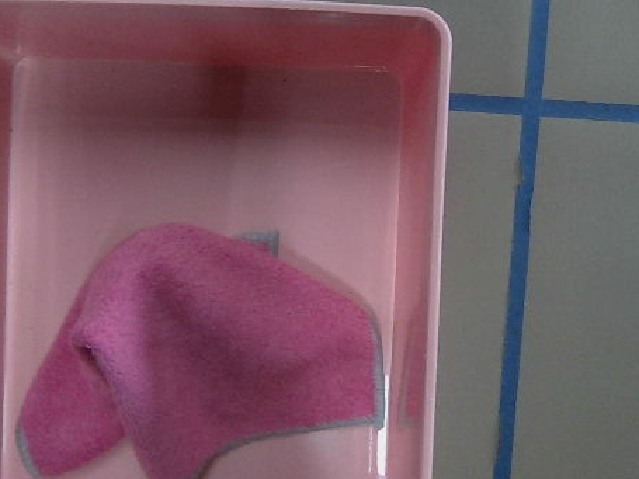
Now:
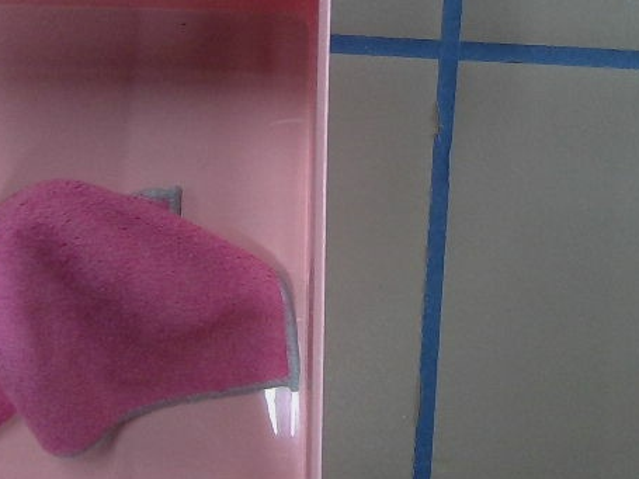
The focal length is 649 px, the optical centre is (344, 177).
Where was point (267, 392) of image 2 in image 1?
[352, 429]
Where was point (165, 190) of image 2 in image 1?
[264, 233]
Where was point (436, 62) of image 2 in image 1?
[519, 118]
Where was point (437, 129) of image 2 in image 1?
[519, 181]
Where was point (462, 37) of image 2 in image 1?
[544, 95]
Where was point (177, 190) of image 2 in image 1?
[275, 233]
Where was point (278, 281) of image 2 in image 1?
[368, 322]
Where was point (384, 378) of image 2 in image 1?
[464, 418]
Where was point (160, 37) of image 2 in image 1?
[263, 91]
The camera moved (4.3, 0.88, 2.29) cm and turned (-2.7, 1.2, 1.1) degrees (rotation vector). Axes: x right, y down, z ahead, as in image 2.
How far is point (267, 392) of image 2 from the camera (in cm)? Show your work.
Same point in image 1: (352, 429)
Lens distortion: small
Corrected for the turn = (352, 429) rotated by (2.7, -1.2, -1.1) degrees = (343, 394)
Shift in x = 343 - 267 = 76 px
Pixels from centre = 343 - 344 = -1 px
Depth = (focal length · move right - pixels from centre · move ahead) / shift = (649 · 4.3 - (-1) · 2.29) / 76 = (2790.7 - (-2.29)) / 76 = 2792.99 / 76 = 36.7 cm
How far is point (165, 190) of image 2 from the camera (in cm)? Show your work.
Same point in image 1: (264, 233)
Lens distortion: small
Corrected for the turn = (264, 233) rotated by (2.7, -1.2, -1.1) degrees = (251, 204)
Shift in x = 251 - 165 = 86 px
Pixels from centre = 251 - 344 = -93 px
Depth = (focal length · move right - pixels from centre · move ahead) / shift = (649 · 4.3 - (-93) · 2.29) / 86 = (2790.7 - (-212.97)) / 86 = 3003.67 / 86 = 34.9 cm
